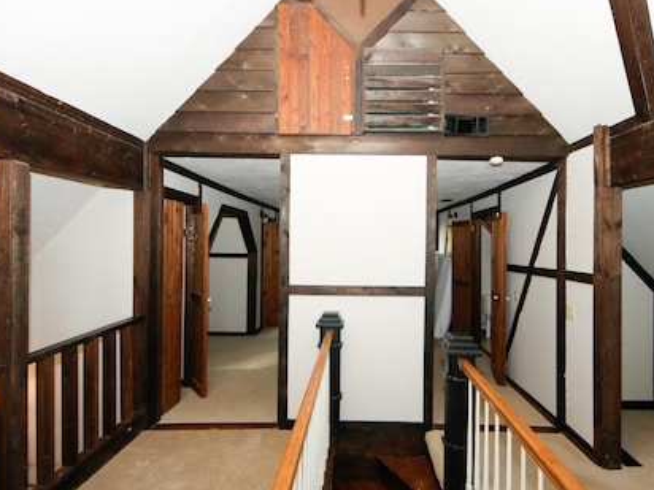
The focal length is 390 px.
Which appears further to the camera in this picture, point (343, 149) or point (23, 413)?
point (343, 149)

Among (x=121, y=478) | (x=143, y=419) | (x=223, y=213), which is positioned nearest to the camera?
(x=121, y=478)

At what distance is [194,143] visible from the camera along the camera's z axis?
10.9ft

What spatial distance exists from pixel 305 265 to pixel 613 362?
7.89ft

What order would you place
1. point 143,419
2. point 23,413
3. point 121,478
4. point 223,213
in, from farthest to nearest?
point 223,213, point 143,419, point 121,478, point 23,413

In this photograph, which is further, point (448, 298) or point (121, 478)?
point (448, 298)

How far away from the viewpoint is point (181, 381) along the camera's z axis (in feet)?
13.5

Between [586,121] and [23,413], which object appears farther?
[586,121]

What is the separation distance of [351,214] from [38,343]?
2966mm

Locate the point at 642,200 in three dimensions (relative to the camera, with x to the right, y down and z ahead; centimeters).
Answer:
(246, -33, 301)

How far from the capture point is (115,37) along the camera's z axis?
7.93ft

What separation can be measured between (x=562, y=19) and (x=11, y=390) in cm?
373

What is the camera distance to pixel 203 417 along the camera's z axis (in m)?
3.38

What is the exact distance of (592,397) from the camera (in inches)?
108

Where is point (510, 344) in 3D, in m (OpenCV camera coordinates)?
(2.14, 1.18, 4.40)

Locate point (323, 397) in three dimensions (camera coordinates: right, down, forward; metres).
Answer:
(-0.02, 0.91, 2.25)

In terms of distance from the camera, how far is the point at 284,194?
334 cm

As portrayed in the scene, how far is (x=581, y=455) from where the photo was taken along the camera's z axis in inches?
109

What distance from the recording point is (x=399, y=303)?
3.29 m

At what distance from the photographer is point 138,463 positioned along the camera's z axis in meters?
2.68

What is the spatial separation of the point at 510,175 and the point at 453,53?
155cm

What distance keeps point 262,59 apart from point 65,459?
3.22m

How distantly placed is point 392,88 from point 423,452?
293 cm
